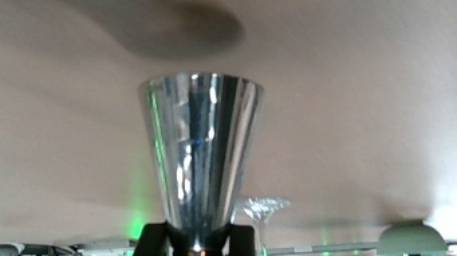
Input: how long is the shiny metal cup at [199, 140] actually, not in the image
[1] 0.044 m [2] 0.088 m [3] 0.174 m [4] 0.022 m
Output: [1] 0.044 m
Input: Give me the depth of the shiny metal cup at [199, 140].
[1] 0.140 m [2] 0.089 m [3] 0.221 m
Output: [1] 0.140 m
Input: How wide does the hand have to open to take the shiny metal cup at [199, 140]?
[1] 0.060 m [2] 0.027 m [3] 0.040 m [4] 0.090 m
Output: [2] 0.027 m
